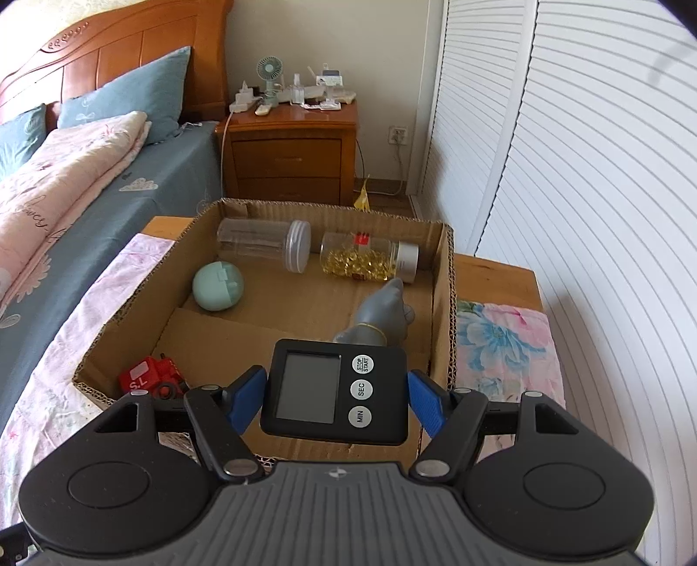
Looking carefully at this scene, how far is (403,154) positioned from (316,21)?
73.4cm

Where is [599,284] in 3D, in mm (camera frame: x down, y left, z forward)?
(-17, -340, 320)

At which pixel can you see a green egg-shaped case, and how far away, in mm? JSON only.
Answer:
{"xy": [218, 288], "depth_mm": 288}

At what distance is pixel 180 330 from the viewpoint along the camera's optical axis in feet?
0.906

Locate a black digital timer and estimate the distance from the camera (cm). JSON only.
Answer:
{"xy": [336, 392], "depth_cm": 11.5}

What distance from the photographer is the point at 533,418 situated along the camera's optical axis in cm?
7.0

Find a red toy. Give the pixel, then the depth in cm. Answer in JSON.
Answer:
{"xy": [150, 379], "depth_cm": 21.4}

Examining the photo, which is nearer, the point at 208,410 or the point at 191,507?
the point at 191,507

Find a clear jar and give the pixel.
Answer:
[262,244]

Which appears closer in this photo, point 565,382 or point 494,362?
point 494,362

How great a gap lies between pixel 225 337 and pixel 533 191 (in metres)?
0.541

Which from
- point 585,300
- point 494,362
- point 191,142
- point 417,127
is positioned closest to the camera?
point 494,362

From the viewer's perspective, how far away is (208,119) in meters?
1.038

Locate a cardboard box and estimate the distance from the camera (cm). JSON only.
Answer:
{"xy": [444, 279], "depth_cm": 26.2}

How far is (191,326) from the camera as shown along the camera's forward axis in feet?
0.919

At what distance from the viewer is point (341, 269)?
32.2cm

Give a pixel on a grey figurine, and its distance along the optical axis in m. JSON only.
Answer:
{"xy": [384, 314], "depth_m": 0.235}

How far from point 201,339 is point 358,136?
1.317 metres

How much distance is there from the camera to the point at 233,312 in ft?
0.974

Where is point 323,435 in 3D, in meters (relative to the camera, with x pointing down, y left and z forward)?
(0.048, 0.005, 0.106)

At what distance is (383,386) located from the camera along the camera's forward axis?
0.116m

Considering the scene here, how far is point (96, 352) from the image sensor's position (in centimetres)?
19.3

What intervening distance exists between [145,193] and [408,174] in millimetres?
1171
